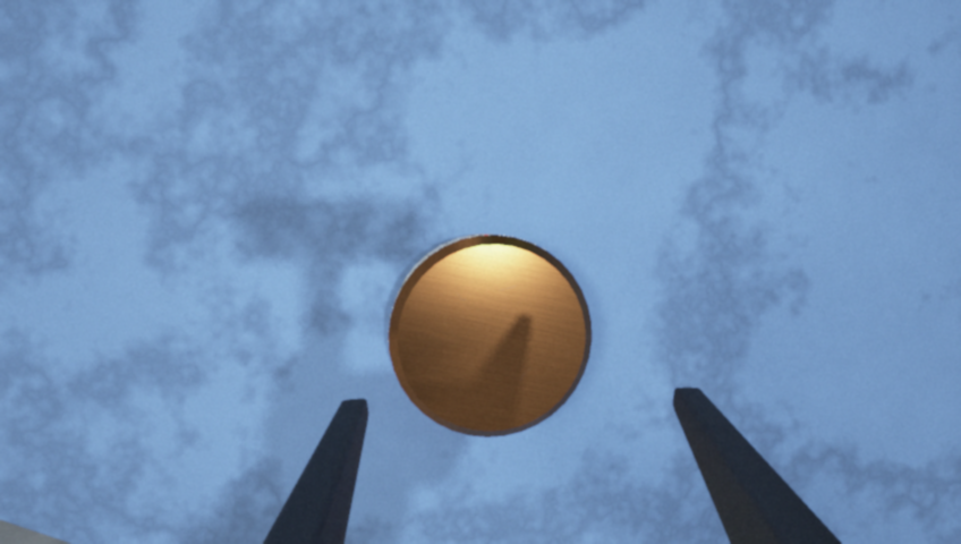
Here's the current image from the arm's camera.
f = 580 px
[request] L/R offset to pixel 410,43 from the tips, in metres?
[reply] 0.036 to the left
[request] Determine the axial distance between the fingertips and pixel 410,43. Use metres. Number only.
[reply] 0.180
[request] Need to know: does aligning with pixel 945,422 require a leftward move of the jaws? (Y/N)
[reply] N
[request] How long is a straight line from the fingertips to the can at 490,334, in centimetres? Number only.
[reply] 11.7
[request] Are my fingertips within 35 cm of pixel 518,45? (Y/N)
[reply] Y
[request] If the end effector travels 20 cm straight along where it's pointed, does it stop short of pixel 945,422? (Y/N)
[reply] N
